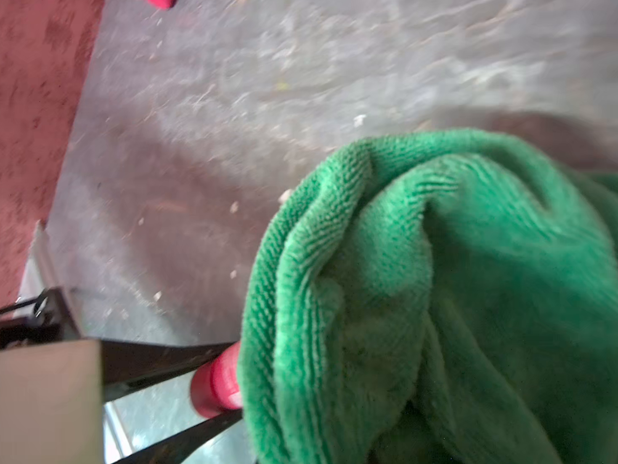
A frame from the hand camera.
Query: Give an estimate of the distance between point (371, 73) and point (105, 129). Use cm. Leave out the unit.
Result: 39.0
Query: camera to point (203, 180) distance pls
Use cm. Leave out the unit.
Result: 23.3
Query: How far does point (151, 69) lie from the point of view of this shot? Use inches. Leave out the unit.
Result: 12.7
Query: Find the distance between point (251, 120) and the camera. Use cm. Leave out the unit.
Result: 20.4
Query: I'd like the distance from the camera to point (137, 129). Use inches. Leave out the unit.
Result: 12.7
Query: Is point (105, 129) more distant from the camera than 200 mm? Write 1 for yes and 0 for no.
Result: 1
